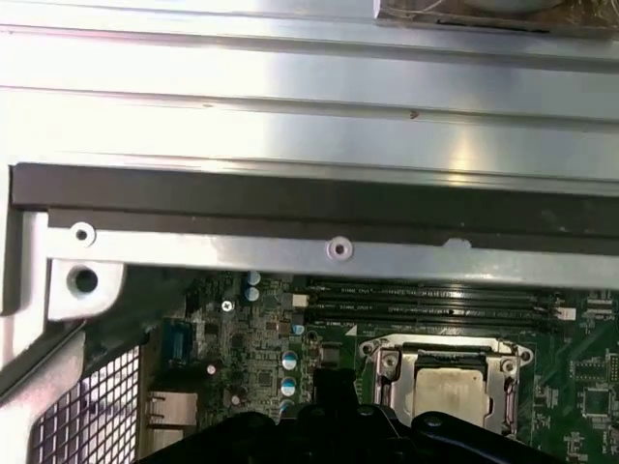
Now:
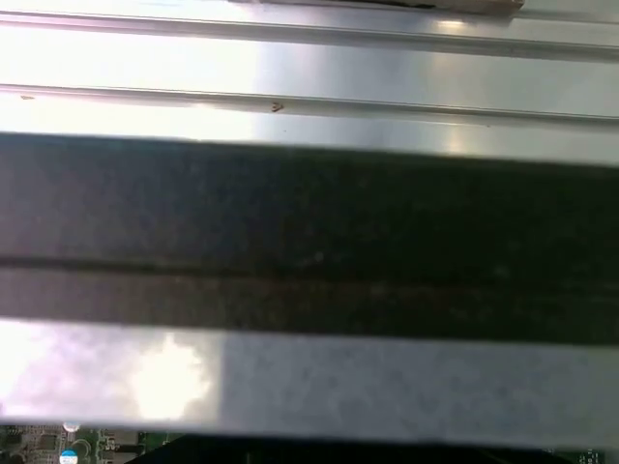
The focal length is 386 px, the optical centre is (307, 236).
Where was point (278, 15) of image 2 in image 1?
[418, 38]
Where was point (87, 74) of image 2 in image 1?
[261, 86]
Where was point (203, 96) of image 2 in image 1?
[357, 105]
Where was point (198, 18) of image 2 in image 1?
[353, 39]
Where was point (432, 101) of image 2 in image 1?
[544, 111]
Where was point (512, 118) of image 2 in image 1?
[608, 126]
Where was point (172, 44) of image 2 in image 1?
[331, 61]
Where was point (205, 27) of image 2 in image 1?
[358, 47]
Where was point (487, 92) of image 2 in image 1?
[589, 104]
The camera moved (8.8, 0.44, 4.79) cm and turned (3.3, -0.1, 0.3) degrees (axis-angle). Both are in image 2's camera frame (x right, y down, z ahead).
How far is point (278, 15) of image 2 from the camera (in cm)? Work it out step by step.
Match in image 1: (418, 38)
Lens distortion: small
With the camera's turn undone = (418, 38) rotated by (-3.3, 0.1, -0.3) degrees = (415, 65)
Parallax in x = 415 - 278 = 137 px
Pixels from centre = 415 - 307 = 108 px
Depth = (focal length · move right - pixels from centre · move ahead) / parallax = (386 · 8.8 - 108 · 4.79) / 137 = (3396.8 - 517.32) / 137 = 2879.48 / 137 = 21.0 cm
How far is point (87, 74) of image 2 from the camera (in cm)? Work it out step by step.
Match in image 1: (261, 86)
Lens distortion: small
With the camera's turn undone = (261, 86) rotated by (-3.3, 0.1, -0.3) degrees = (262, 111)
Parallax in x = 262 - 87 = 175 px
Pixels from centre = 262 - 307 = -45 px
Depth = (focal length · move right - pixels from centre · move ahead) / parallax = (386 · 8.8 - (-45) · 4.79) / 175 = (3396.8 - (-215.55)) / 175 = 3612.35 / 175 = 20.6 cm
